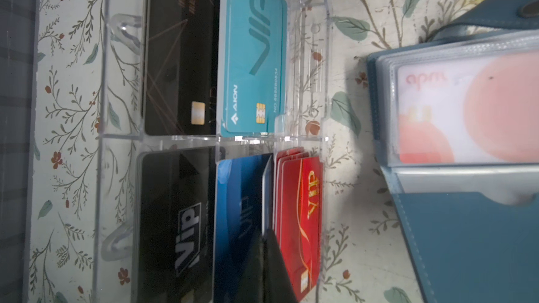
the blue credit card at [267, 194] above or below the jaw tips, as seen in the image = above
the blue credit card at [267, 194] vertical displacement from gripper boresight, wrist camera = 0.3 cm up
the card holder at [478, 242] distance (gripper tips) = 10.1 cm
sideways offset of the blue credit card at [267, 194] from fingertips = 0.4 cm right
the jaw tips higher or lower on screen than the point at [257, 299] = higher
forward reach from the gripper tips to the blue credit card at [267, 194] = 2.5 cm
